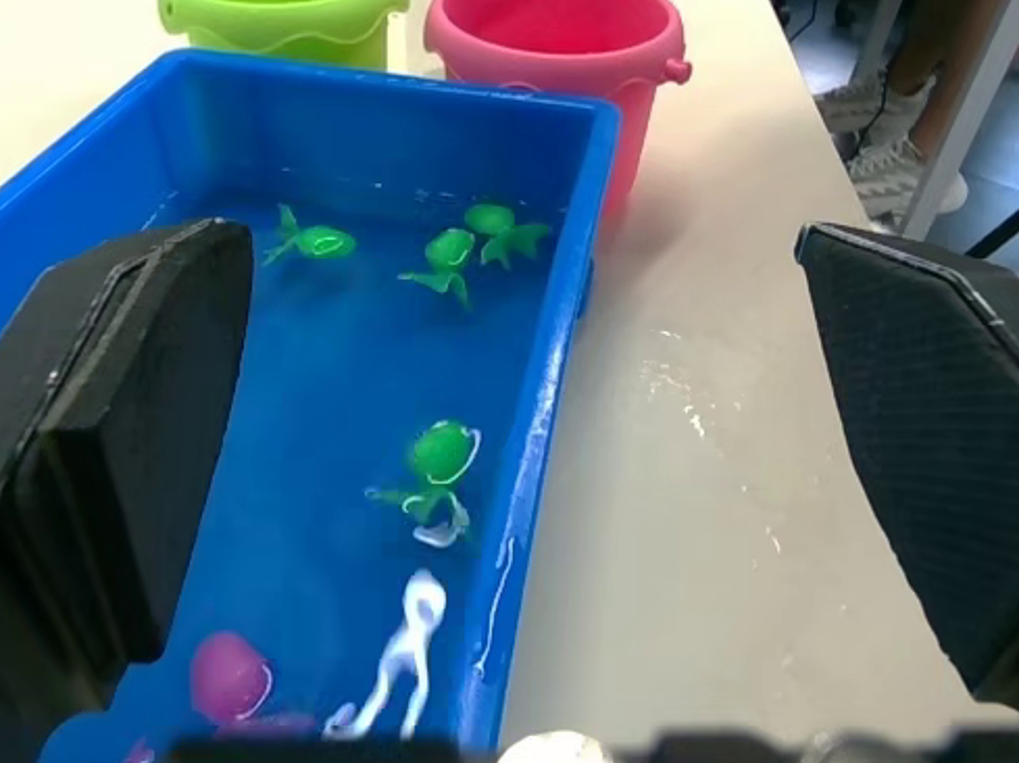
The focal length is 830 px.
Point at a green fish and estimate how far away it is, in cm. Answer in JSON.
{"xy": [492, 219], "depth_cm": 34.2}
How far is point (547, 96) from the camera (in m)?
0.322
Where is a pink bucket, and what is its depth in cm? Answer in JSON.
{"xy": [567, 30], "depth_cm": 41.1}
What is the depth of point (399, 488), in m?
0.257
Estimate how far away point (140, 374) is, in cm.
6.3
